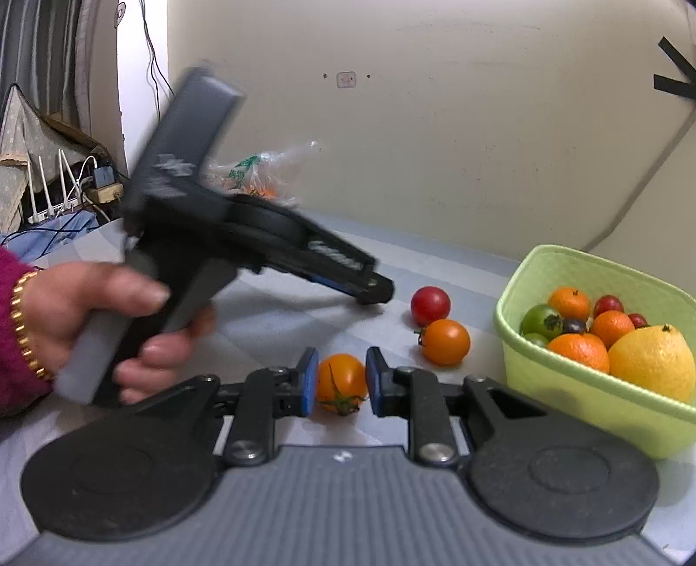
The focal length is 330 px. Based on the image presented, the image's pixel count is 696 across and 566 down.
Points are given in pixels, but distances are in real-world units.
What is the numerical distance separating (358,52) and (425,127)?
5.85 inches

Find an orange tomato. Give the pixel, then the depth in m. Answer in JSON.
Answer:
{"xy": [340, 383], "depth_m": 0.132}

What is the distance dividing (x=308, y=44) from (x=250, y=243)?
1.480 ft

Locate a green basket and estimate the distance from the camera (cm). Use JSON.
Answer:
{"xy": [581, 394], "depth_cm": 12.1}

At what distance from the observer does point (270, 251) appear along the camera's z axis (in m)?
0.134

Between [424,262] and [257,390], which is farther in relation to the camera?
[424,262]

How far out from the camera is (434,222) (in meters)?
0.428

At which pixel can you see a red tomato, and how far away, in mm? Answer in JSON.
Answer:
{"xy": [430, 306], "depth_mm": 227}

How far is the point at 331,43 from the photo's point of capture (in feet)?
1.268

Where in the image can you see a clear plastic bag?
(256,174)

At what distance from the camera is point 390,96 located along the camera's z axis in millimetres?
383

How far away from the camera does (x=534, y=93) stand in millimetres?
279

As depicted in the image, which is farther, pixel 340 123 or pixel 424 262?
pixel 340 123

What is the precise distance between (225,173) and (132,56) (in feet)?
1.625

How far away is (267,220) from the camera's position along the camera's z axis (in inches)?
4.92

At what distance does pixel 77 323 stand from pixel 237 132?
0.560 metres

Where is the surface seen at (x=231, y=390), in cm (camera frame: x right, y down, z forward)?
(-3.4, 3.1, 8.6)

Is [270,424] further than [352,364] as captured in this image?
No

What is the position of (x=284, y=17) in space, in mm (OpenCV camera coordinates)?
(-104, -442, 401)

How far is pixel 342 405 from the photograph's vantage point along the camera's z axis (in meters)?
0.135

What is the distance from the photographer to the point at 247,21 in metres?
0.438
